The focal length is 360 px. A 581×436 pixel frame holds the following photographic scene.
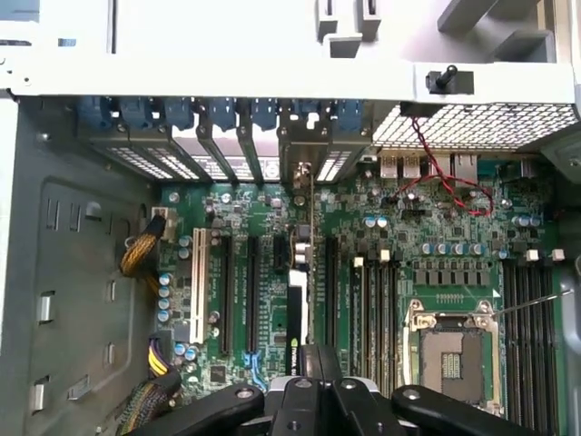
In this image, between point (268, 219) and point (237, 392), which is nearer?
point (237, 392)

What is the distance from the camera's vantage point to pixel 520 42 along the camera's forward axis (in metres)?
0.28

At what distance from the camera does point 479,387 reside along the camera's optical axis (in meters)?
0.28

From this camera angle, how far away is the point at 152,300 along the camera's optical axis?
28.0 cm

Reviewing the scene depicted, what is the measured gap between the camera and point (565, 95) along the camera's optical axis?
5.56 inches

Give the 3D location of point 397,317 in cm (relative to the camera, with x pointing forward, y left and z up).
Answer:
(28.0, -8.4, -7.5)

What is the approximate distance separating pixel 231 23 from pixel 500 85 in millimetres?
256

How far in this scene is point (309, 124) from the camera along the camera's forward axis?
0.18 metres

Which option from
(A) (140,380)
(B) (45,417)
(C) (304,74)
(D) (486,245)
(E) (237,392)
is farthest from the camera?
(D) (486,245)

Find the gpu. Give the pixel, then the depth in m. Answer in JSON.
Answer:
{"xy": [297, 313], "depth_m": 0.208}

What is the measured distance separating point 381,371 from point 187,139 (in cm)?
22.2

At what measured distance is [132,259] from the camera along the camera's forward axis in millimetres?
215

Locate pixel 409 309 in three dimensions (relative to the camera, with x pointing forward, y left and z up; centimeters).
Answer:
(28.1, -9.5, -6.9)

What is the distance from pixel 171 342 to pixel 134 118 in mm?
178

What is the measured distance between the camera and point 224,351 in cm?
27.2

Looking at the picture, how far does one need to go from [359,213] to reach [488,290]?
0.12m

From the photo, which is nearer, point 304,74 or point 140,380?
point 304,74

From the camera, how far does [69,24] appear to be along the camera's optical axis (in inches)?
11.35
